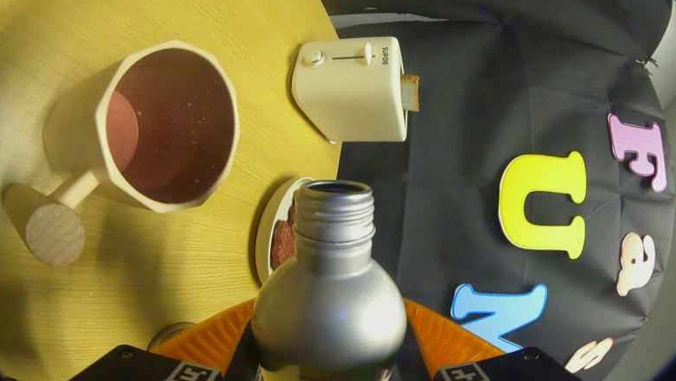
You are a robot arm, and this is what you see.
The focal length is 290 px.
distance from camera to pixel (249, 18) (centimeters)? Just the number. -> 28.4
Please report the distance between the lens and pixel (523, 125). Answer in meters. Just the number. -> 0.634
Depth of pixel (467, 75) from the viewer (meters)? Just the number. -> 0.692
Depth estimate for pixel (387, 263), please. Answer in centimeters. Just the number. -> 64.0
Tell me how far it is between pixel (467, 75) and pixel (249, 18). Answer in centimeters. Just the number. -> 64.2
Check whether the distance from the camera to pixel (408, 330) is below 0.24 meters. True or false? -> true
